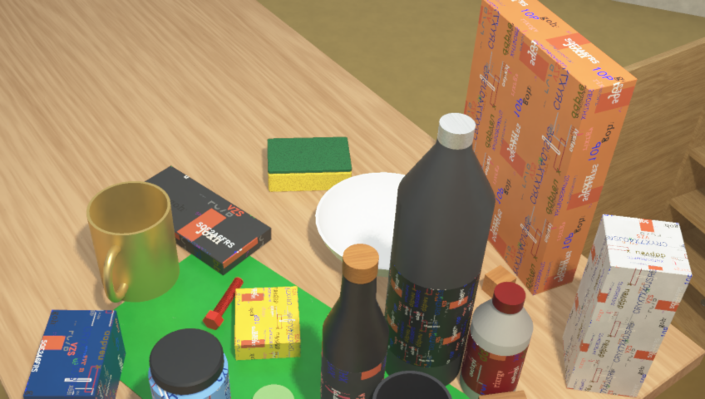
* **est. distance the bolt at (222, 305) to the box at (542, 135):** 16 in
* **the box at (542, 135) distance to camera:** 34 in
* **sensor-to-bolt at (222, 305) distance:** 36 in
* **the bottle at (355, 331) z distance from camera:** 27 in
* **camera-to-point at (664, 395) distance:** 67 in
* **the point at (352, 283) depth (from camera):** 26 in
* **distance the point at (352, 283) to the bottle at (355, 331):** 2 in
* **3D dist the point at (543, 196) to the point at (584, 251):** 33 in
